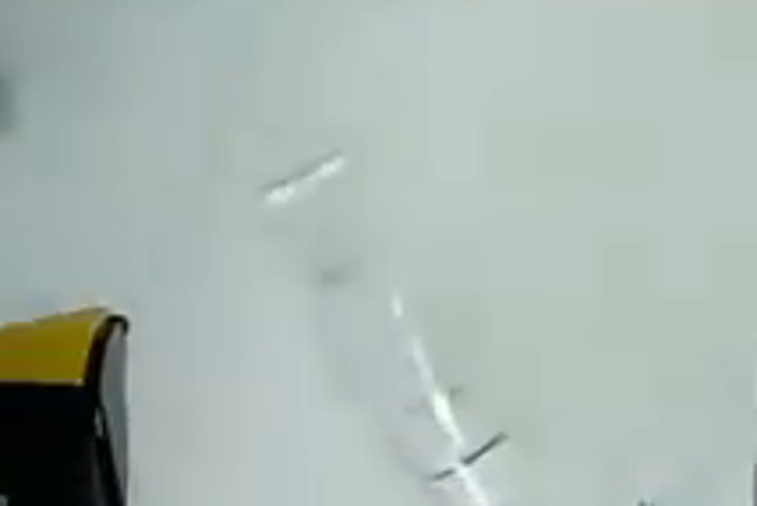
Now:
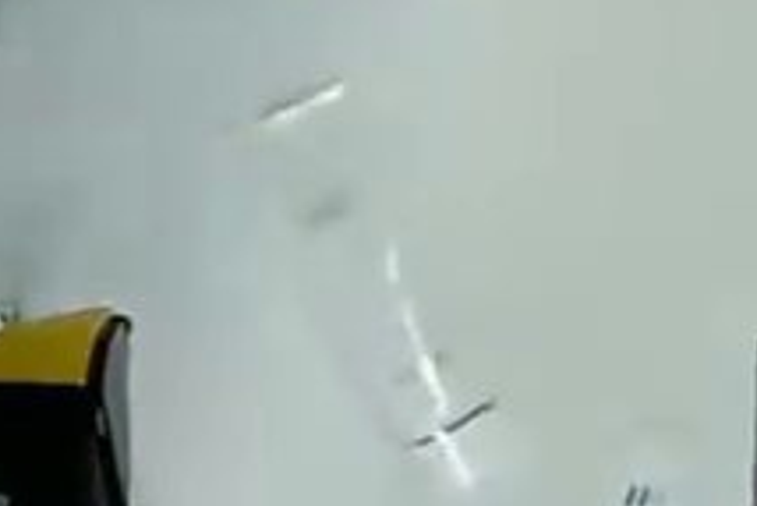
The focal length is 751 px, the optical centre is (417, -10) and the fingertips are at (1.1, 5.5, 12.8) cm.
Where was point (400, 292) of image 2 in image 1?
[408, 328]
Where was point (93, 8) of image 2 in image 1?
[108, 93]
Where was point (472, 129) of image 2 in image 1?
[466, 185]
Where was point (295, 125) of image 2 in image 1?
[302, 196]
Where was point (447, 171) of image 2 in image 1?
[446, 225]
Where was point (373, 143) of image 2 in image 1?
[377, 204]
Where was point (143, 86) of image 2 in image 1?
[159, 163]
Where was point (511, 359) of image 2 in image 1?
[521, 390]
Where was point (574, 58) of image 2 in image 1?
[557, 114]
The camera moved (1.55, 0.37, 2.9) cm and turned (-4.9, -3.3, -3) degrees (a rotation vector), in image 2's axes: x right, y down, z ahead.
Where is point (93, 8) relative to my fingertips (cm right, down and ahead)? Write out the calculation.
In image 1: (108, 93)
Lens distortion: significant, but it mostly cancels in the depth
With the camera's turn undone = (108, 93) rotated by (4.9, 3.3, 3) degrees = (156, 12)
Shift in x = 156 - 93 = 63 px
Pixels from centre = 156 - 417 = -261 px
Depth = (focal length * move right - pixels from centre * move ahead) / shift = (751 * 1.55 - (-261) * 2.9) / 63 = (1164.05 - (-756.9)) / 63 = 1920.95 / 63 = 30.5 cm
Right of the camera ≈ -14.1 cm
Down from the camera ≈ 0.8 cm
Offset = (right, down, depth) - fingertips = (-14.1, 0.8, 30.5) - (1.1, 5.5, 12.8) = (-15.2, -4.7, 17.7) cm
Between the fingers? no
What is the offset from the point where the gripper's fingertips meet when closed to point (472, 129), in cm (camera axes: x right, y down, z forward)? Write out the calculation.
In image 1: (466, 185)
Lens distortion: small
With the camera's turn undone = (466, 185) rotated by (4.9, 3.3, 3) degrees = (500, 122)
Shift in x = 500 - 472 = 28 px
Pixels from centre = 500 - 417 = 83 px
Depth = (focal length * move right - pixels from centre * move ahead) / shift = (751 * 1.55 - 83 * 2.9) / 28 = (1164.05 - 240.7) / 28 = 923.35 / 28 = 33.0 cm
Right of the camera = (x - centre x) * depth / focal length = (472 - 417) * 33.0 / 751 = 2.4 cm
Down from the camera = (y - centre y) * depth / focal length = (129 - (-10)) * 33.0 / 751 = 6.1 cm
Offset = (right, down, depth) - fingertips = (2.4, 6.1, 33.0) - (1.1, 5.5, 12.8) = (1.3, 0.6, 20.2) cm
Between the fingers? no
